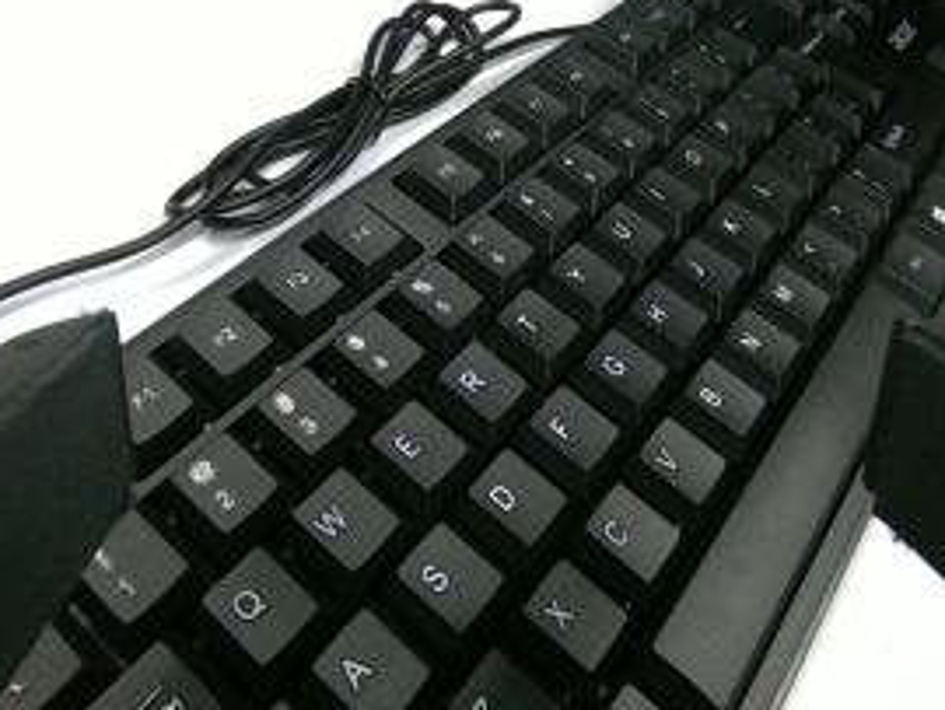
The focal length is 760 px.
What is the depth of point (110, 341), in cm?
8.3
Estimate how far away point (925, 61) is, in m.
0.253
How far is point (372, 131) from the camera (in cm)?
20.7
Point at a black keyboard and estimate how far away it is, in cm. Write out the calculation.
Position in the image: (498, 410)
Edge pixels: (294, 230), (859, 493)
Apparent size = sqrt((859 - 294)^2 + (493 - 230)^2) = 623 px
True size ≈ 12.8 cm
Distance from the camera = focal length * true size / apparent size = 760 * 12.8 / 623 = 15.6 cm
